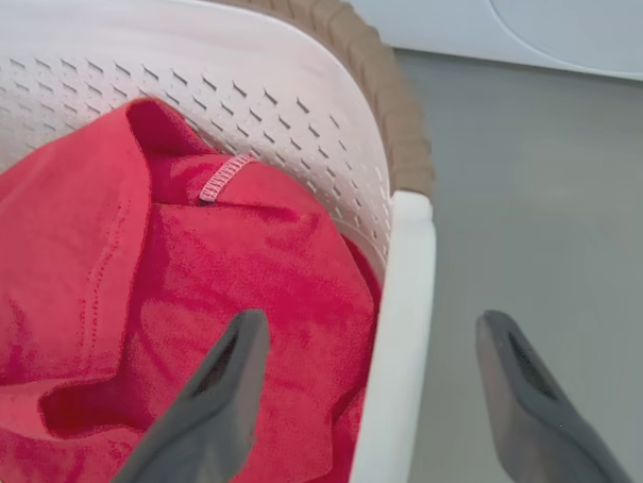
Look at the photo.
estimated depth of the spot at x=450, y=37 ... 21.2 centimeters
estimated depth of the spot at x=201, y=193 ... 19.1 centimeters
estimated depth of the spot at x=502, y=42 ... 20.6 centimeters
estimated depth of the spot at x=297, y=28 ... 12.6 centimeters
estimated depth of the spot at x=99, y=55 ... 17.5 centimeters
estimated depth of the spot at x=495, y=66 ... 24.0 centimeters
